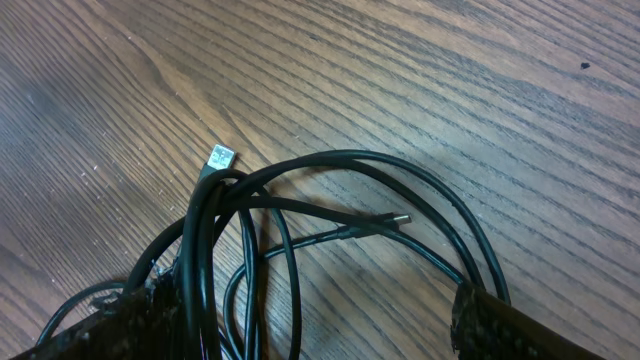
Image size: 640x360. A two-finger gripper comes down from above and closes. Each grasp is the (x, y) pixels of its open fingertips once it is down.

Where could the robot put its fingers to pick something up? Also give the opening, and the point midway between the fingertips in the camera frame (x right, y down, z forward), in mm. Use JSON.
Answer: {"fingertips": [[235, 157], [335, 180]], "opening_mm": 57, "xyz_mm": [-18, -5, 172]}

